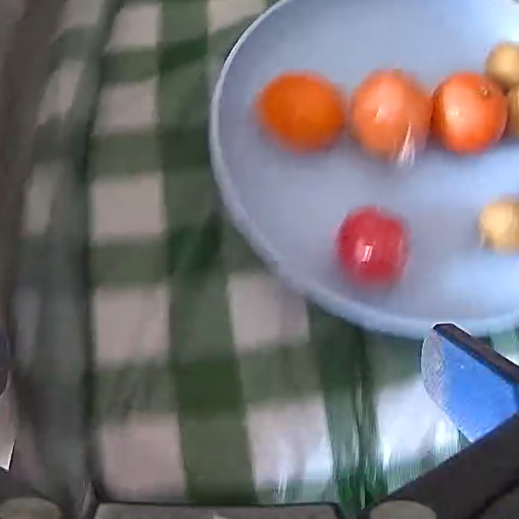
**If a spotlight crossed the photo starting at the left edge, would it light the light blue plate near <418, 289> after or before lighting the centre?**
After

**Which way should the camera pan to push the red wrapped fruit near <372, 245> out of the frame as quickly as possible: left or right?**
Left

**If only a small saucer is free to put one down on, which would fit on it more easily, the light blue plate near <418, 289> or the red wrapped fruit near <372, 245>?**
The red wrapped fruit

